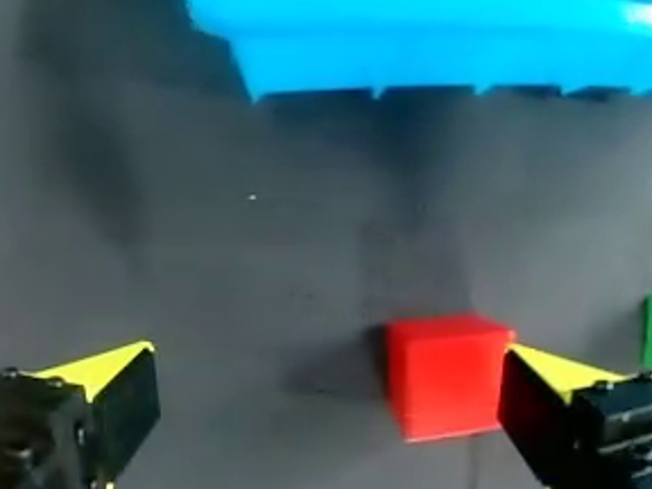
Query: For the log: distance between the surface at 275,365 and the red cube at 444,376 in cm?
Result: 5.2cm
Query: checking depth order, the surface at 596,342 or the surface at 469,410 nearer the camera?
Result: the surface at 469,410
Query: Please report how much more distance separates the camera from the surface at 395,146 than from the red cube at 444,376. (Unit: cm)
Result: 2.5cm
